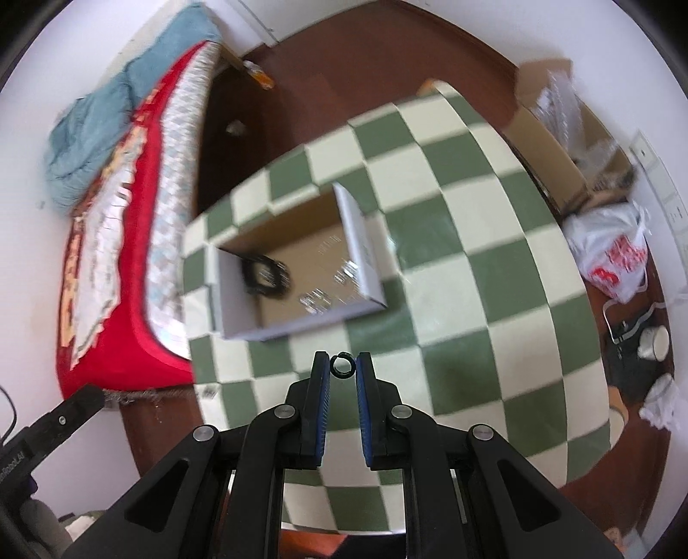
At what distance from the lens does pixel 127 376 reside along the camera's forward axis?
21.76 inches

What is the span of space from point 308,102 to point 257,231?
1.08 meters

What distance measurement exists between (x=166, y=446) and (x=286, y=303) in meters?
1.45

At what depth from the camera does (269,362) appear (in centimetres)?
33.4

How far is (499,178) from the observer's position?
253mm

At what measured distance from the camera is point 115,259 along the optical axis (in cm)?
47.7

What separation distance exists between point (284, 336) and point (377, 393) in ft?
0.85

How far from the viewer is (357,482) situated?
0.26 metres

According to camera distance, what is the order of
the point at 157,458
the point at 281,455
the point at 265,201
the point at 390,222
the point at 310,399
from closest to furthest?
the point at 281,455 → the point at 310,399 → the point at 390,222 → the point at 265,201 → the point at 157,458

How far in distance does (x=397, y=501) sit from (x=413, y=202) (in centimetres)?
36.0

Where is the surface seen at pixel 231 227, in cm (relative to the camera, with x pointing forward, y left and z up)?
(40.2, 18.2, 10.6)

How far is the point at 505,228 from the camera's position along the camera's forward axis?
0.25 metres

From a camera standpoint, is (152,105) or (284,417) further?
(152,105)

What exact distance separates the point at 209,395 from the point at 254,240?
0.861 feet

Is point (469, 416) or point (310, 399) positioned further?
point (469, 416)

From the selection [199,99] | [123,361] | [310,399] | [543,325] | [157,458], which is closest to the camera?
[310,399]

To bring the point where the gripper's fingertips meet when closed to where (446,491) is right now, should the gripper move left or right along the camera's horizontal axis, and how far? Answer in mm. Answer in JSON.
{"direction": "right", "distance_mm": 23}

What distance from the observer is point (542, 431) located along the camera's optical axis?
0.19m

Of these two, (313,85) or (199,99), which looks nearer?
(199,99)

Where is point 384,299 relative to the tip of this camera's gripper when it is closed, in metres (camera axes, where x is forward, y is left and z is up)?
(0.153, -0.044, 0.029)

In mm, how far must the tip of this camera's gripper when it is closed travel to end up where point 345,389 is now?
177

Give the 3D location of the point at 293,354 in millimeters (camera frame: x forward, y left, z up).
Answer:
(322, 61, -79)

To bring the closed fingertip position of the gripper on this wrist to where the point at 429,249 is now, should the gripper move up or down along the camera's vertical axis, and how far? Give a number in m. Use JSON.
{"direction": "up", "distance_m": 0.083}

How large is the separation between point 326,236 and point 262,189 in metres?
0.15

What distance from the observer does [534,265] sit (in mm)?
228

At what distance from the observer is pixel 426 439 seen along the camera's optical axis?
63 millimetres

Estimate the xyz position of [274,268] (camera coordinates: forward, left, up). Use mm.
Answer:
(323, 84, 30)
